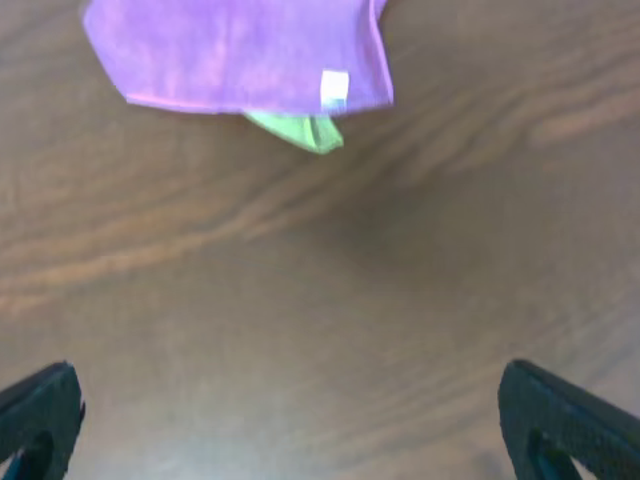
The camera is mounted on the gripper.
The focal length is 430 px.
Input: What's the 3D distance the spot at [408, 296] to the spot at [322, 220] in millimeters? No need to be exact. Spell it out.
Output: Eighty-one millimetres.
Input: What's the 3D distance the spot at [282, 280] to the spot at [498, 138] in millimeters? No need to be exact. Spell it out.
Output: One hundred ninety-four millimetres.
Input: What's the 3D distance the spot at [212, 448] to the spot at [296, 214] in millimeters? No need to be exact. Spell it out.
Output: One hundred sixty-eight millimetres.
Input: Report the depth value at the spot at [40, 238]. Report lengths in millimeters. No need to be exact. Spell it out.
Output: Three hundred sixteen millimetres.
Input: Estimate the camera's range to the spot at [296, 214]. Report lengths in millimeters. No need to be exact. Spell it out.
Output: Three hundred nineteen millimetres.
